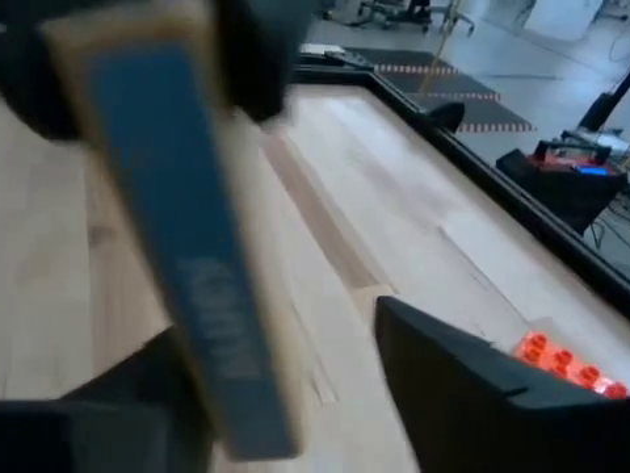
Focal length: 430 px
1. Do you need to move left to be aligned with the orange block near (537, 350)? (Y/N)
N
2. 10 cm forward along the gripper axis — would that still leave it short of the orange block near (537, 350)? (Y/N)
Y
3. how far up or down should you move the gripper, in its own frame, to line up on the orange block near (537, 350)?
down: 10.8 cm
